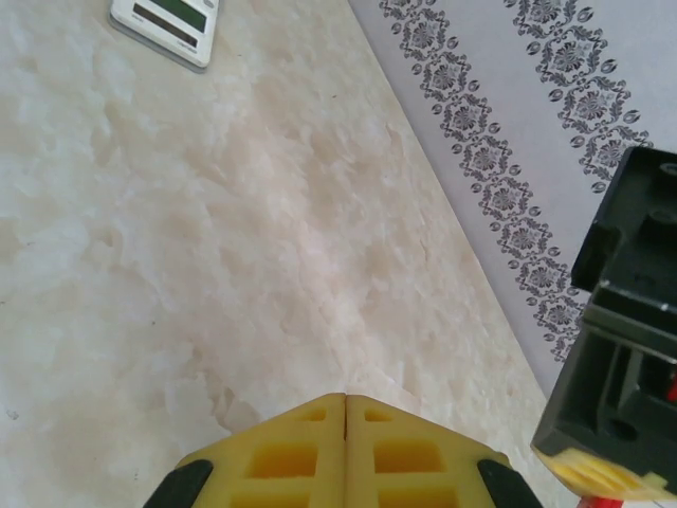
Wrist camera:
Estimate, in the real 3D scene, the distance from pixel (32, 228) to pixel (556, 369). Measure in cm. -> 64.1 centimeters.
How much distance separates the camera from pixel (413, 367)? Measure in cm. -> 43.3 centimeters.
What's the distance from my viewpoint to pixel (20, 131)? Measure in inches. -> 9.9 inches.
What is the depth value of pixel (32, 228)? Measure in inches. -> 9.4 inches.
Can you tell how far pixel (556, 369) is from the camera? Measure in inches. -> 23.7 inches.
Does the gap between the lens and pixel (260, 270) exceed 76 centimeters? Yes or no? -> No.
